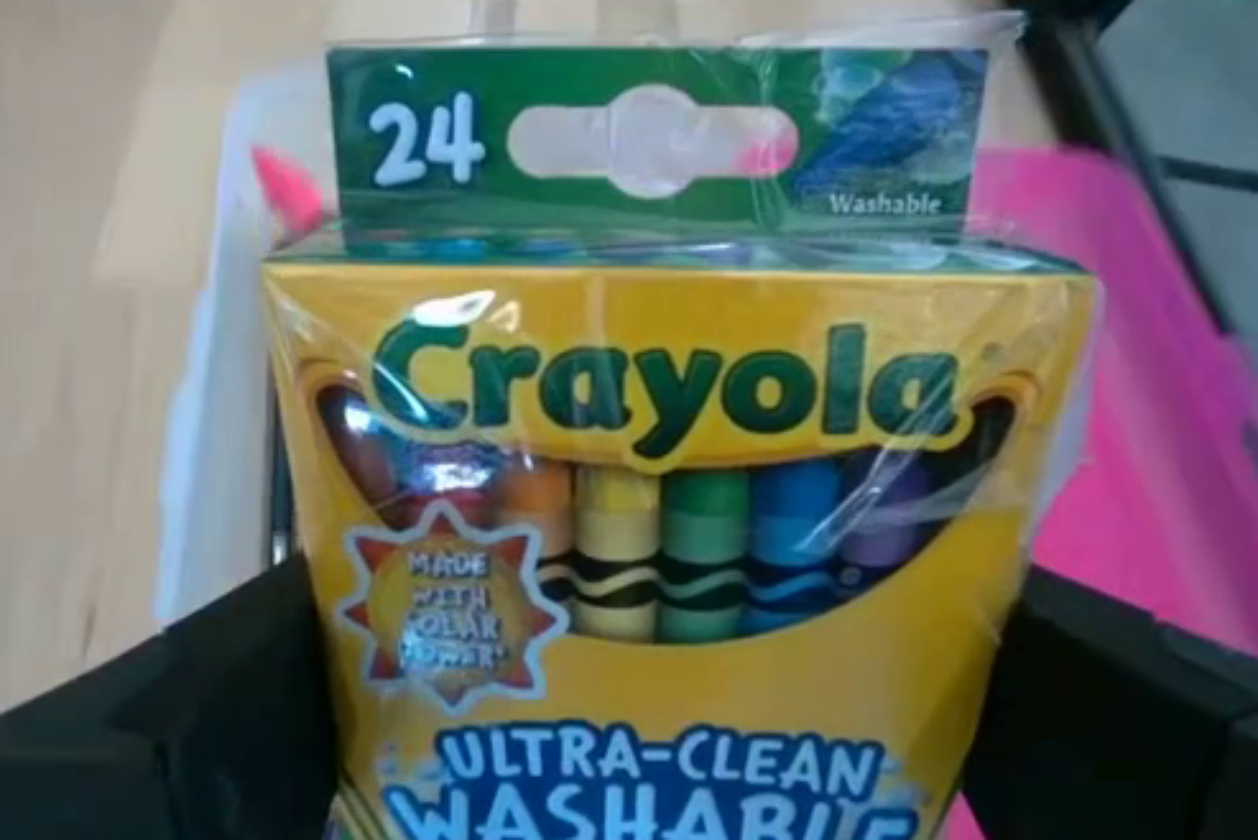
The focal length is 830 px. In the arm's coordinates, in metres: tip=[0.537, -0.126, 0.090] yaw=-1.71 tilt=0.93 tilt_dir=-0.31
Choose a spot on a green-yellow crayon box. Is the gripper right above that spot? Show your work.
Green-yellow crayon box: pixel (672, 476)
Where the gripper would land: (643, 564)
Offset right in the image ≈ -0.010 m (as if seen from straight overhead; perspective puts the point's pixel right of the landing spot)
Offset up in the image ≈ -0.007 m (as if seen from straight overhead; perspective puts the point's pixel above the landing spot)
Image right, in the arm's axes = (cos(yaw), sin(yaw)) = (cos(-1.71), sin(-1.71)) = (-0.139, -0.990)
Image up, in the arm's axes = (-sin(yaw), cos(yaw)) = (0.990, -0.139)
Move = offset right · image right + offset up · image up = -0.010 · (-0.139, -0.990) + (-0.007) · (0.990, -0.139) = (-0.006, 0.011) m
Goal = tip + move = (0.537, -0.126) + (-0.006, 0.011) = (0.531, -0.115) m
Length of the move = √((-0.006)² + 0.011²) = 0.013 m
Lined up (within 0.02 m)? 0.013 < 0.02, so yes
